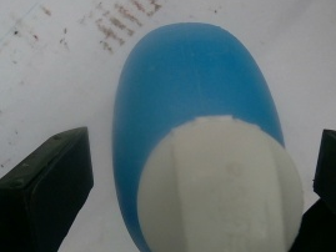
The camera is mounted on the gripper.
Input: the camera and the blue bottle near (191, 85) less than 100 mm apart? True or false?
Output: True.
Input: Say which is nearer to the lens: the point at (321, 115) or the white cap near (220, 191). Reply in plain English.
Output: The white cap near (220, 191) is in front.
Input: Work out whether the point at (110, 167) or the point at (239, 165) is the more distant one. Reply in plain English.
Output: The point at (110, 167), by depth.
